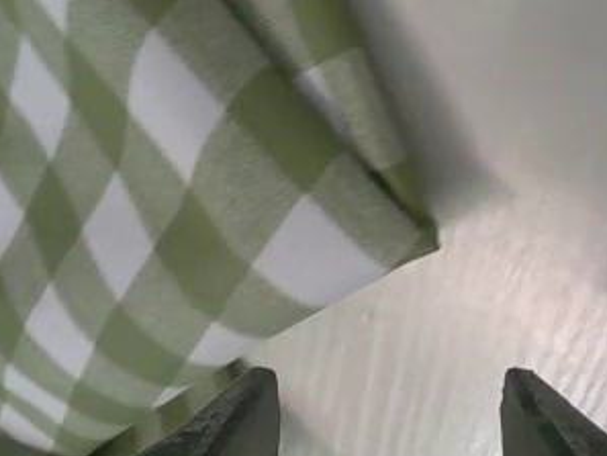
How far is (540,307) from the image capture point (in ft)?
0.53

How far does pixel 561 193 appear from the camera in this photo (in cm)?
14.7

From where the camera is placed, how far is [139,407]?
0.749 ft

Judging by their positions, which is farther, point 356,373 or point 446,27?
point 356,373

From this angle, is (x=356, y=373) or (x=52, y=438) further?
(x=52, y=438)

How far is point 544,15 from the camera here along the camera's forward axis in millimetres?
135

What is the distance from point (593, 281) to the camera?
0.491 ft

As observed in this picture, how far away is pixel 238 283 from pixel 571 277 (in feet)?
0.22

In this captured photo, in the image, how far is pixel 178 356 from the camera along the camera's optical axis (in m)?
0.20

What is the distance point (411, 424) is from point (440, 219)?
6.4 cm

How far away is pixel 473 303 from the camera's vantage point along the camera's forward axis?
17.3cm

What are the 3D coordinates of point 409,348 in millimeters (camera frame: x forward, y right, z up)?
(193, 26, -30)

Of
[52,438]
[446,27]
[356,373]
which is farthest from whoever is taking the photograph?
[52,438]

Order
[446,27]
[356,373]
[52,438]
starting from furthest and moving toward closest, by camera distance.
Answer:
1. [52,438]
2. [356,373]
3. [446,27]

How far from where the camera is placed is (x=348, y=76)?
0.15m

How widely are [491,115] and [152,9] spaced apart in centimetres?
6.7

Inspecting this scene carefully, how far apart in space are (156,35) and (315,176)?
0.137 feet

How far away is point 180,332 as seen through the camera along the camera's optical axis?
0.623 ft

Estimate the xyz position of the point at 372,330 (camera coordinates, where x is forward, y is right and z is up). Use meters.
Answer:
(0.200, 0.018, -0.026)

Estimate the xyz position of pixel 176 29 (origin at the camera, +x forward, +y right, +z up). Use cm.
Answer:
(15.7, -2.3, 3.7)
